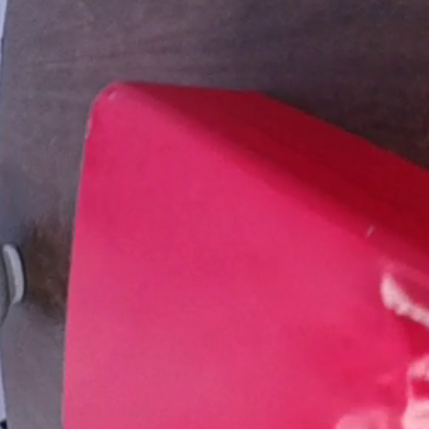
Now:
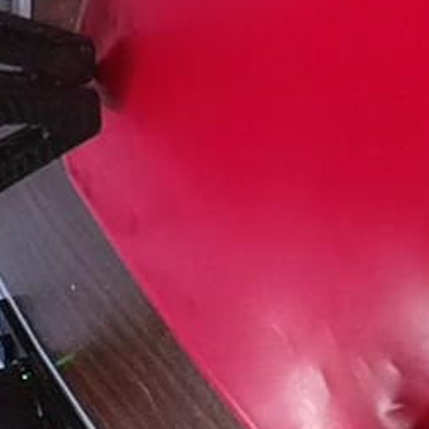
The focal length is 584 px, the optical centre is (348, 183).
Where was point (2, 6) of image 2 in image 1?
out of view
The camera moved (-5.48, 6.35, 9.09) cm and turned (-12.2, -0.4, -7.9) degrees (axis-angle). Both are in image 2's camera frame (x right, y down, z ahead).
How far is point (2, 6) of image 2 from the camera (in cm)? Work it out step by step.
In image 1: out of view, so can't triangulate
Estimated depth ~ 31.2 cm
